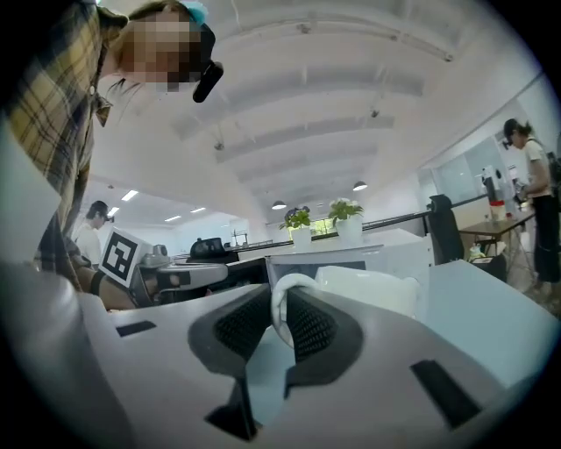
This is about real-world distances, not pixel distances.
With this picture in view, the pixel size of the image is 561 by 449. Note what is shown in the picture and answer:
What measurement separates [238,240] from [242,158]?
3.219 metres

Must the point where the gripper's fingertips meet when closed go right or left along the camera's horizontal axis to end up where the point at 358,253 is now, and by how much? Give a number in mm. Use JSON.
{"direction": "right", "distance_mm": 176}

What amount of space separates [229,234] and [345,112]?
5.595 metres

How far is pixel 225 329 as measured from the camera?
0.056 meters

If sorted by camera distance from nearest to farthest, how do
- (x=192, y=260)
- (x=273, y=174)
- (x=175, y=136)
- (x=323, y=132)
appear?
(x=192, y=260), (x=175, y=136), (x=323, y=132), (x=273, y=174)

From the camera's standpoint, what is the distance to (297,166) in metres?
4.473

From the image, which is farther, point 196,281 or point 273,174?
point 273,174

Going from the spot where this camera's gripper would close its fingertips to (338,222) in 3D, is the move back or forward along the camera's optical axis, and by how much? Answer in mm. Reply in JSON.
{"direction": "forward", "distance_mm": 304}

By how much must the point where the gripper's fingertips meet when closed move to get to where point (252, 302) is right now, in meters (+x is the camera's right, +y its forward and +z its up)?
(-0.012, -0.026, -0.003)

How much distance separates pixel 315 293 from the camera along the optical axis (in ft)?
0.296

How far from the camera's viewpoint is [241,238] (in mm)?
5338

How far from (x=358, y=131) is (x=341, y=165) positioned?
4.887 ft

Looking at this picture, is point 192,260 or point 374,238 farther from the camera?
point 192,260

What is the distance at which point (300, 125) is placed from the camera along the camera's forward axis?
2.924 m

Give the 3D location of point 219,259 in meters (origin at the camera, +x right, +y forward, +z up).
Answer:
(-0.549, 1.101, -0.344)

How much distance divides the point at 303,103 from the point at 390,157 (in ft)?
10.642

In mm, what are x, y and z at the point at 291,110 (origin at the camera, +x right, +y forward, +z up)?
(238, 2423, 2438)

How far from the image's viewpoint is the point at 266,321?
3.70 inches

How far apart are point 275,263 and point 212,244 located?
0.991 metres

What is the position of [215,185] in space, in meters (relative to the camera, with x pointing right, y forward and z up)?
(-2.006, 3.733, 1.088)

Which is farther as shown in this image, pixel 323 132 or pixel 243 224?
pixel 243 224

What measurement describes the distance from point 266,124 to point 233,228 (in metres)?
4.043

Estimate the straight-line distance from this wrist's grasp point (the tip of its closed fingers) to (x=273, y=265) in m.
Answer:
0.333

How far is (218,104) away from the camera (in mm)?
1846

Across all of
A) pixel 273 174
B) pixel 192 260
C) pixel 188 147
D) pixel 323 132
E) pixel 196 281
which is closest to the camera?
pixel 196 281

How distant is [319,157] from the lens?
415.6 centimetres

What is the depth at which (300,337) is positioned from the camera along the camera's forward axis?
79 millimetres
